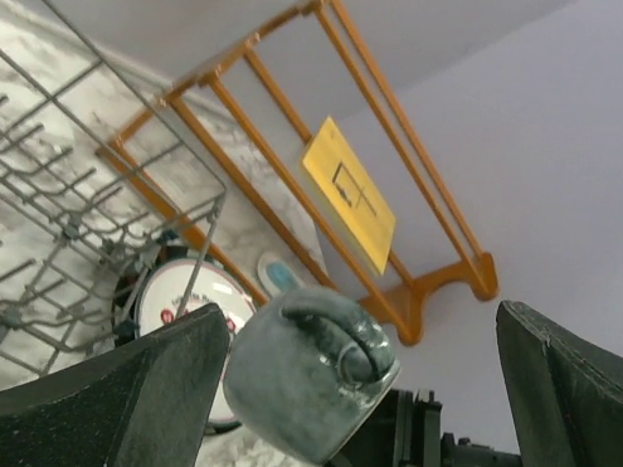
Take the grey-teal mug as the reference point: in the frame, is the dish rack at (66, 268) up or down from it?
Up
In terms of horizontal position, is the dish rack at (66, 268) to the right of the gripper? Return a boolean.
False
Along the horizontal axis, is the gripper to the left of the grey-teal mug? Return a boolean.
False
